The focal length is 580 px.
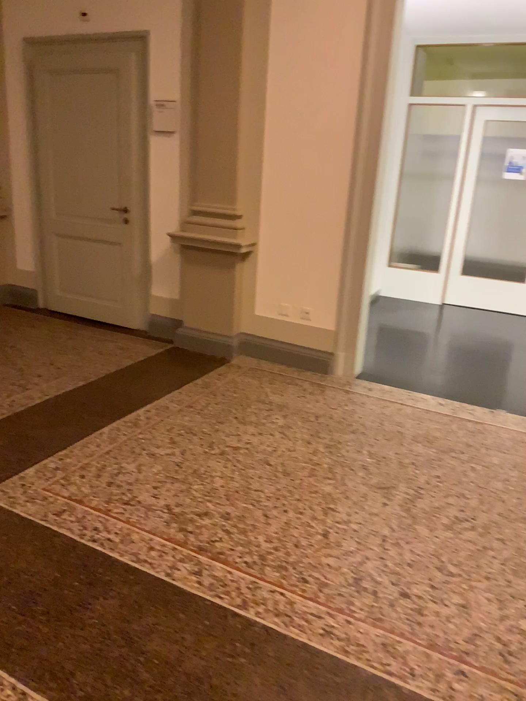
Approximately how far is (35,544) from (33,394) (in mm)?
1498

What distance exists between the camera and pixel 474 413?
3.66 m

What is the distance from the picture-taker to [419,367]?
443 cm

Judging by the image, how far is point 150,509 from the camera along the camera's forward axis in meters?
2.46

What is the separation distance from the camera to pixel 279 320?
14.1 feet

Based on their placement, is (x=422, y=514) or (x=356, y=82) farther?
(x=356, y=82)

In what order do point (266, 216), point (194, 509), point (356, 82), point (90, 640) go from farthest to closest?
point (266, 216)
point (356, 82)
point (194, 509)
point (90, 640)

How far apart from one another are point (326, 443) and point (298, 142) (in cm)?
204

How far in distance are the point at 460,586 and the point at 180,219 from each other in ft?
10.4

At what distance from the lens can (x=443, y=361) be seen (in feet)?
14.7

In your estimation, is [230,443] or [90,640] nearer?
[90,640]

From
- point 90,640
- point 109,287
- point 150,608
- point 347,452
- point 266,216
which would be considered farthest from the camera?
point 109,287

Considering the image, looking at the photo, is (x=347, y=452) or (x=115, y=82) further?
(x=115, y=82)

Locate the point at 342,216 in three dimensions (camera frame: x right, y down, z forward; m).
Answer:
(0.54, -0.85, 3.90)

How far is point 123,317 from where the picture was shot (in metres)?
4.91

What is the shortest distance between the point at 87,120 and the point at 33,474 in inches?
122

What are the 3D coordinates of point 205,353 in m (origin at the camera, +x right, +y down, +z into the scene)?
(-0.43, 0.08, 4.43)

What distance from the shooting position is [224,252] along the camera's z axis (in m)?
4.23

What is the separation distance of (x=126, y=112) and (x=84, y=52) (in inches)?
21.9

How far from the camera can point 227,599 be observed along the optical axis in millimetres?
1988

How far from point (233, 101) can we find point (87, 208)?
1.58 metres

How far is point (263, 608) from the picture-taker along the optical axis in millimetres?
1963

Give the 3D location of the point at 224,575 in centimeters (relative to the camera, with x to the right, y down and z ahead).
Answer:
(-13, 84, 210)
